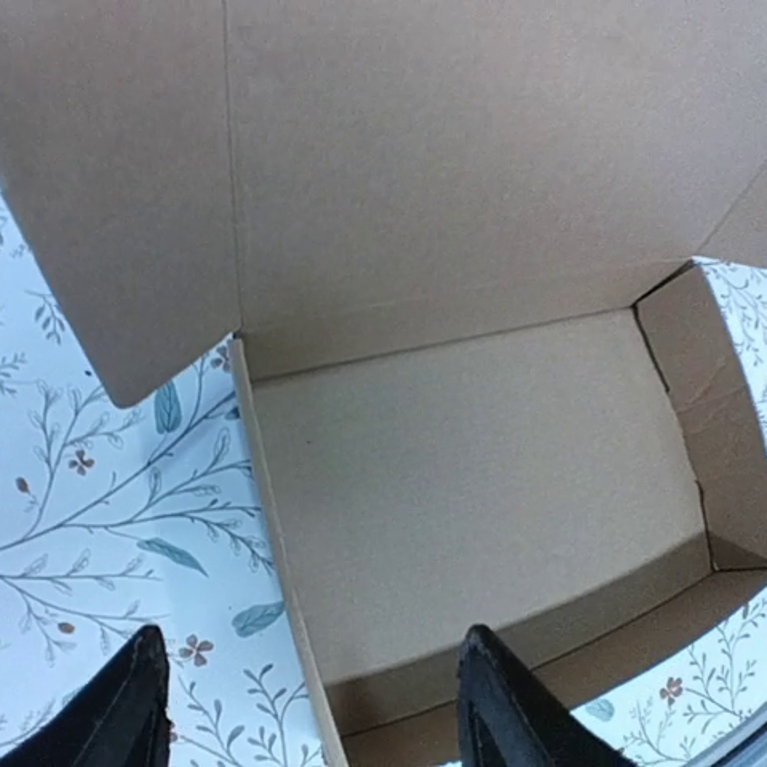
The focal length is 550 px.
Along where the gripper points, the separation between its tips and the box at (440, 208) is 11.7 cm.
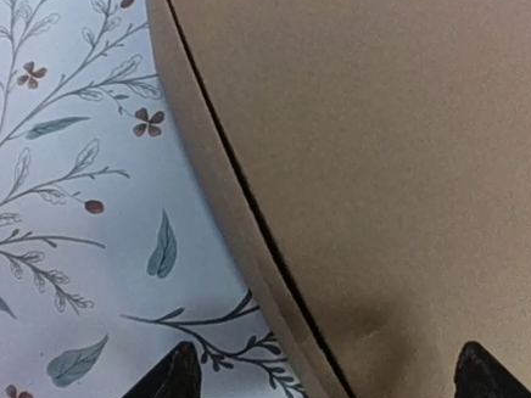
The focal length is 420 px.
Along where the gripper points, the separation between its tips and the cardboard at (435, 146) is 5.9 cm.
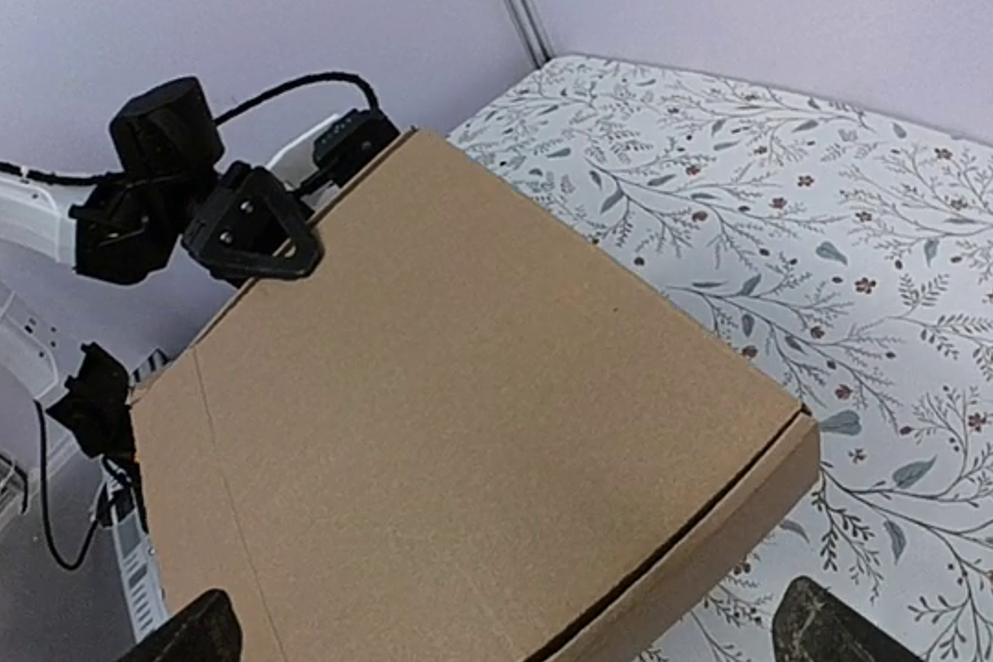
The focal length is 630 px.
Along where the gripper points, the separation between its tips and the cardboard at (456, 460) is 10.2 cm.
